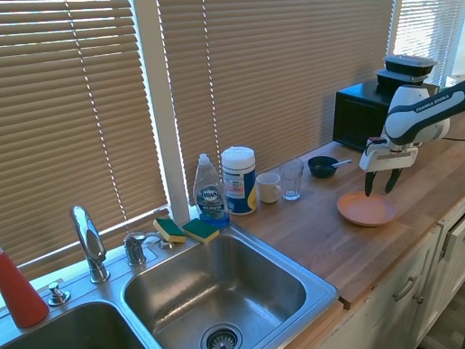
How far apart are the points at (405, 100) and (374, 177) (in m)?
0.245
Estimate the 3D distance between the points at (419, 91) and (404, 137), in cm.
16.2
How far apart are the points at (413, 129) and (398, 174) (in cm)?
30.1
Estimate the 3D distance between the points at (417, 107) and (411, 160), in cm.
30.9
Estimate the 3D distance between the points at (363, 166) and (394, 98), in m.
0.206
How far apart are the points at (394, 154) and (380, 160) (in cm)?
5.2
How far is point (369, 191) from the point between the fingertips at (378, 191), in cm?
5.1
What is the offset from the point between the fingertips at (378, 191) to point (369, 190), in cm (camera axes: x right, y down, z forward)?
-3.7, -0.3, -3.8
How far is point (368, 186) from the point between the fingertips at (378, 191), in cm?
6.0
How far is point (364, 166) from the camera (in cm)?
106.7
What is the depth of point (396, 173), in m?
1.147
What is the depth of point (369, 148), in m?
1.047
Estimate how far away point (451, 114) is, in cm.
80.6
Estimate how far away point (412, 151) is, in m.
1.111
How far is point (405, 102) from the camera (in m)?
0.984
